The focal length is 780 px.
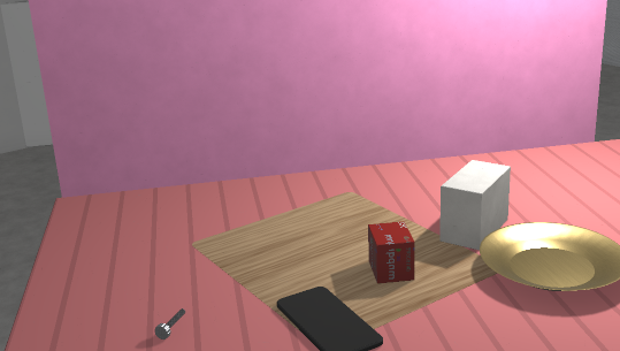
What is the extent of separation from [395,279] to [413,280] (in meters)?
0.026

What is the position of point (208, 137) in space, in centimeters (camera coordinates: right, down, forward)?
(-19.7, -7.4, 151.4)

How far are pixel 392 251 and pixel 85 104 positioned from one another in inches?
27.84

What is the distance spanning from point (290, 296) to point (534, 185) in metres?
0.541

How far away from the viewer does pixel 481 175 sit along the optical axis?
116.0 centimetres

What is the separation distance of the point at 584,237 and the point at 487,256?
0.159 m

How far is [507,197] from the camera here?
1203 millimetres

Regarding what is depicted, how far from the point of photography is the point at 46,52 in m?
1.404

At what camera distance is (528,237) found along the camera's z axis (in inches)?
44.75

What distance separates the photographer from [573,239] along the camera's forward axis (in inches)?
44.17

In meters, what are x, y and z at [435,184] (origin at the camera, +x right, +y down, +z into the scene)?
(0.221, 0.016, 1.366)

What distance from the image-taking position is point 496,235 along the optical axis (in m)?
1.127

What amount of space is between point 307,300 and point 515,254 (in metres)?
0.316

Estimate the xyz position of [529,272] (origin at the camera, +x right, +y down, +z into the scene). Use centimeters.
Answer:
(30.0, 13.2, 106.0)

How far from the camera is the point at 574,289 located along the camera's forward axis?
97.5 centimetres

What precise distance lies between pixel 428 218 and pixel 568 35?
1.914 ft

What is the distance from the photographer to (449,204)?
1134mm

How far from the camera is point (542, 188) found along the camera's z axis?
1.331m
